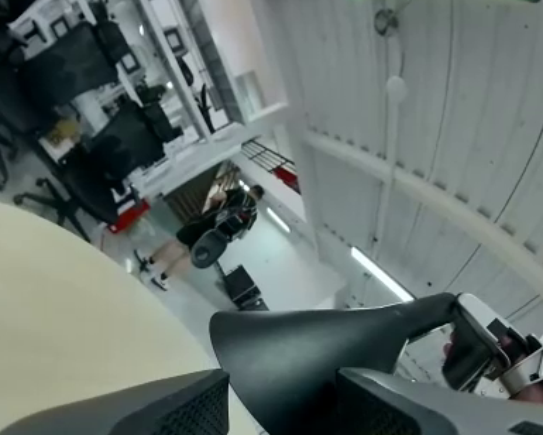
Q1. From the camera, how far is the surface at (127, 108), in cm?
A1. 140.8cm.

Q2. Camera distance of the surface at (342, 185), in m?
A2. 3.191m.

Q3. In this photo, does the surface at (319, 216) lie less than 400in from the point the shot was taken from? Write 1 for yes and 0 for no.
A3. 1

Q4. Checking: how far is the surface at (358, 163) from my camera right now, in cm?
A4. 233.0cm.

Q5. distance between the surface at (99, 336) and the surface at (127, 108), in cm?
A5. 170.6cm.

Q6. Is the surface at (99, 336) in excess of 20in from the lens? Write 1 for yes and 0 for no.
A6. 0

